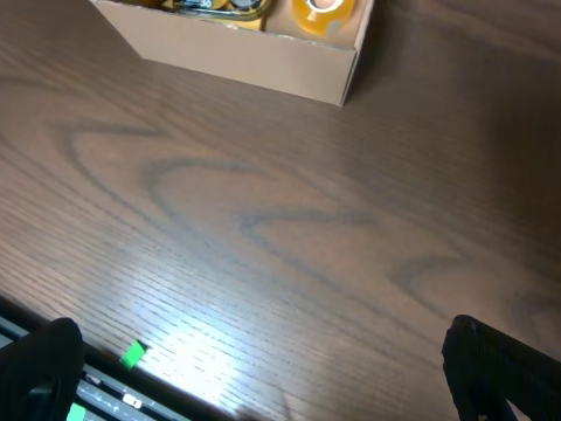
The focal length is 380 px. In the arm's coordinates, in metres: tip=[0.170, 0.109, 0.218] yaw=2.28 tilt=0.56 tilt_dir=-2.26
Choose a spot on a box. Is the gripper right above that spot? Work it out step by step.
Box: pixel (292, 62)
Going straight down, the gripper lands at: (287, 283)
Error right in the picture ≈ 0.005 m
Error up in the picture ≈ 0.161 m
Picture right, in the arm's axes = (cos(yaw), sin(yaw)) = (cos(2.28), sin(2.28)) = (-0.651, 0.759)
Picture up, in the arm's axes = (-sin(yaw), cos(yaw)) = (-0.759, -0.651)
Move = error right · picture right + error up · picture up = 0.005 · (-0.651, 0.759) + 0.161 · (-0.759, -0.651) = (-0.125, -0.101) m
New position = tip + move = (0.170, 0.109) + (-0.125, -0.101) = (0.045, 0.008) m
Distance to move = √((-0.125)² + (-0.101)²) = 0.161 m
Lined up (within 0.02 m)? 0.161 ≥ 0.02, so no
